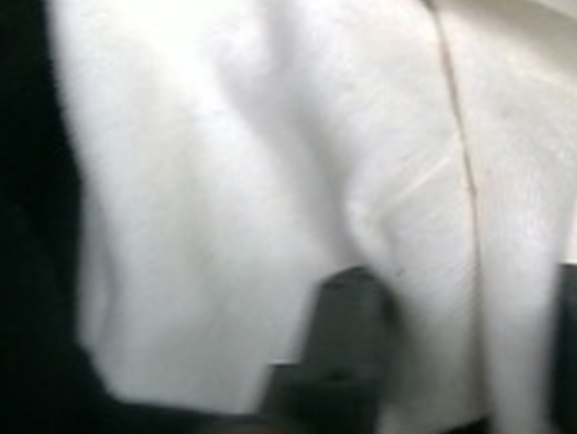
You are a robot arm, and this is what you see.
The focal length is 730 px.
1. How much distance separates the camera from the white cloth near (455,141)? Give it in m. Format: JSON
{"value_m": 0.099}
2. What is the depth value of pixel (508,218)? Give it in m. Format: JSON
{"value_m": 0.095}
3. what is distance between pixel (51,422) and the white cloth near (455,141)
Give it in m. Format: JSON
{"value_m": 0.086}
